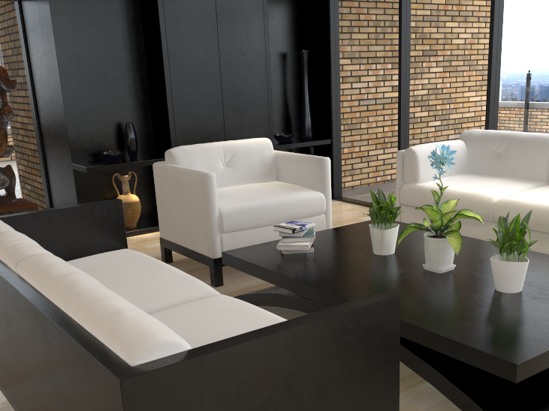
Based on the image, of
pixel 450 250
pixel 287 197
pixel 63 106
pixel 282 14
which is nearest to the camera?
pixel 450 250

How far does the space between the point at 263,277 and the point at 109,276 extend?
89cm

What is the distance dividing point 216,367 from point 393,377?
593mm

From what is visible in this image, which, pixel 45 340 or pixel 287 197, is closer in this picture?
pixel 45 340

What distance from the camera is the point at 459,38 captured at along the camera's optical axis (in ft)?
18.1

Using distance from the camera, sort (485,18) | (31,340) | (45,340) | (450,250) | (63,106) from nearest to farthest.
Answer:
(45,340) → (31,340) → (450,250) → (485,18) → (63,106)

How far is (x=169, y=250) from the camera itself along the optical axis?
4.94 meters

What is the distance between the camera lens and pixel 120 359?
1.46m

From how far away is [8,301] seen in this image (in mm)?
2147

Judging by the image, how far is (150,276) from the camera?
2.89m

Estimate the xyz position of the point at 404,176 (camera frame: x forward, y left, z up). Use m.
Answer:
(4.91, -0.96, 0.21)

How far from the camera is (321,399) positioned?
168 centimetres

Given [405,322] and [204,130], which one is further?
[204,130]

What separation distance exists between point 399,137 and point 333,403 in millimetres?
4694

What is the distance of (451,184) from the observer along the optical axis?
4.68 meters

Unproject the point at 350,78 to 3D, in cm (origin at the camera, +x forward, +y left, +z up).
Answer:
(668, -75, 124)

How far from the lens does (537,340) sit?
7.84 feet

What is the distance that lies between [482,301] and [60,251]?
2.00 meters

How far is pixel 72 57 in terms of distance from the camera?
5751 mm

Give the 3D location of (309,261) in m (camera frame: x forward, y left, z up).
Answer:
(3.57, -0.19, -0.30)

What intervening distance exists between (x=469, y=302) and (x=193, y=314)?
122cm

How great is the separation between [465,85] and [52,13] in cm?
339

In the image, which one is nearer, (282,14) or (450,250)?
(450,250)
